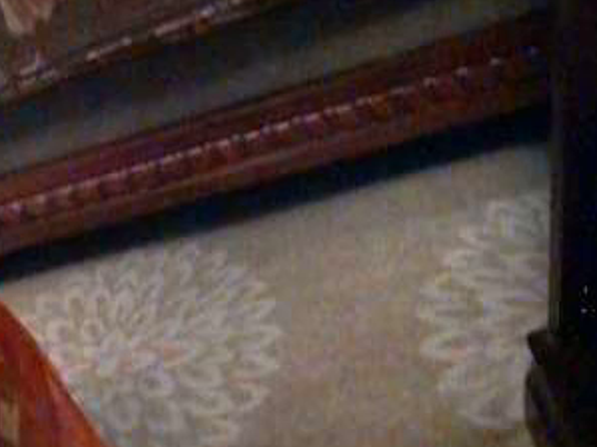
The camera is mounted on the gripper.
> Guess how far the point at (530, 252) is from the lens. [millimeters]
806 mm.
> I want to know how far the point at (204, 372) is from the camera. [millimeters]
764 mm.
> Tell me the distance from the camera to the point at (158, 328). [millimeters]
842 mm.
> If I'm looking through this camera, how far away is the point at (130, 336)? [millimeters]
843 mm.
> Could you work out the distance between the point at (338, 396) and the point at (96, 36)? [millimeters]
402 mm.
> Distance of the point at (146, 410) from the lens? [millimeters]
735 mm.
